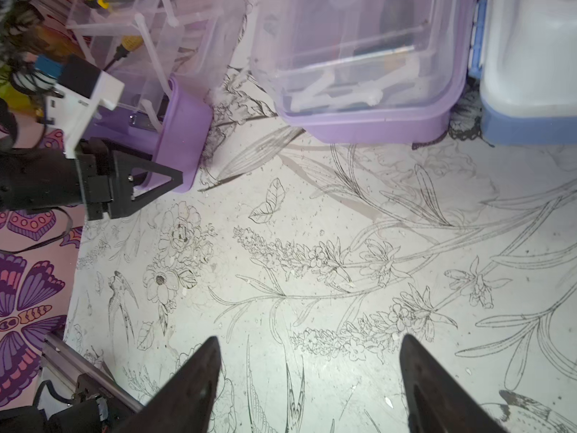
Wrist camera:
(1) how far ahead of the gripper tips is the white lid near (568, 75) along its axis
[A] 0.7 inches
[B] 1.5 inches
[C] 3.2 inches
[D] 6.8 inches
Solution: [C]
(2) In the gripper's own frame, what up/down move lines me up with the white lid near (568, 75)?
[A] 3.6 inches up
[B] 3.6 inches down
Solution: [A]
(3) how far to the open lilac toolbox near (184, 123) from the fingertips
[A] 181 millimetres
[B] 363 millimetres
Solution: [B]
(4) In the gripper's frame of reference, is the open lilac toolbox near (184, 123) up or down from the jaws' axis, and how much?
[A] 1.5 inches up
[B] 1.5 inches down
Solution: [A]
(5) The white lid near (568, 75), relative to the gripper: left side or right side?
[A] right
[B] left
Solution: [A]
